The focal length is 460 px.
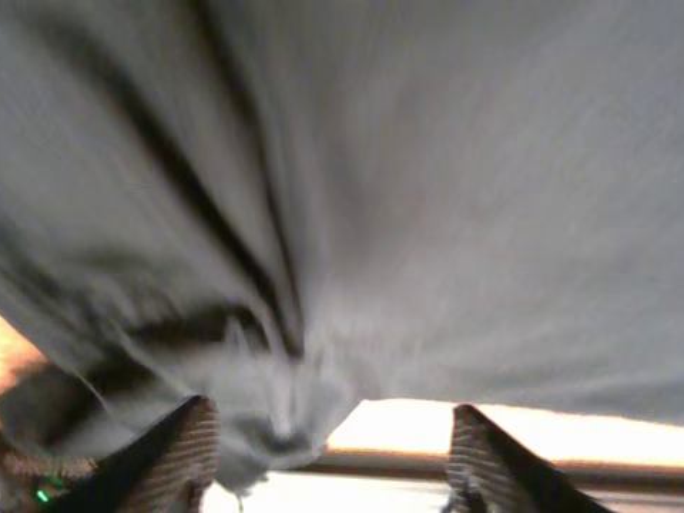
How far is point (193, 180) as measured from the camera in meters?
0.163

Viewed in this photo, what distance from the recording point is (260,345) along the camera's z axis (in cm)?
20.7

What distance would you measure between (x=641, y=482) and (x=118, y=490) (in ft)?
1.134

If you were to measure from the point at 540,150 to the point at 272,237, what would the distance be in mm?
102

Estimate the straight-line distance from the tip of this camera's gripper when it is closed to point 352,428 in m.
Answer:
0.179

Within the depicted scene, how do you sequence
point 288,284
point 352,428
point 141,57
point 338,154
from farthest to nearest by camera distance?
point 352,428 → point 288,284 → point 338,154 → point 141,57

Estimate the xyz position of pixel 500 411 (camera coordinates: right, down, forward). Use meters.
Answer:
(0.087, 0.085, 0.255)

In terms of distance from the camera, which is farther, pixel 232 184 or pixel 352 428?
pixel 352 428

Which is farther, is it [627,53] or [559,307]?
[559,307]

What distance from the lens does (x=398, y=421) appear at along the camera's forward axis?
0.259 meters

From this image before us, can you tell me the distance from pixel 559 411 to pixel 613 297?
0.272ft

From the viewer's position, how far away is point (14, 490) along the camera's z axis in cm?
24.1

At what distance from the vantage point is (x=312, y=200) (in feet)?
0.558

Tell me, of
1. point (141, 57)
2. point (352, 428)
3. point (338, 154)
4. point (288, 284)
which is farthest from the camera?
point (352, 428)

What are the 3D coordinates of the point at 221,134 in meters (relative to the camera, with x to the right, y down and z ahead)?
(-0.040, -0.041, 0.154)

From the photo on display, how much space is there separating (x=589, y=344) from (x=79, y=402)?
0.256 m

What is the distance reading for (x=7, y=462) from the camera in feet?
0.814

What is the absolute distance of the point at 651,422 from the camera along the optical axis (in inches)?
10.23

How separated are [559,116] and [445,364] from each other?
0.127m

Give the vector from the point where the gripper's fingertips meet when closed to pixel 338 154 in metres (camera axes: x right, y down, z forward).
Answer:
(0.001, -0.069, 0.064)

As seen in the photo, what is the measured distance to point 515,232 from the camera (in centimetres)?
18.2

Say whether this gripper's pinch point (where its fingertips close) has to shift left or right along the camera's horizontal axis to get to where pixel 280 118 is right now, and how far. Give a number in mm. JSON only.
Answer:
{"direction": "left", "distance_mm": 18}

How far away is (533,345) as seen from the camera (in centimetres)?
22.1

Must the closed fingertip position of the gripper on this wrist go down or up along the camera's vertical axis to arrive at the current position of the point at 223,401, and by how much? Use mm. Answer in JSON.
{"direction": "down", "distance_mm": 37}

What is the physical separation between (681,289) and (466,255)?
0.324 feet

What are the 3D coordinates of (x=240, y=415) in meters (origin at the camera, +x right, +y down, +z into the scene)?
(-0.052, 0.081, 0.236)

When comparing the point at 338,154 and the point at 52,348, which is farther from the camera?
the point at 52,348
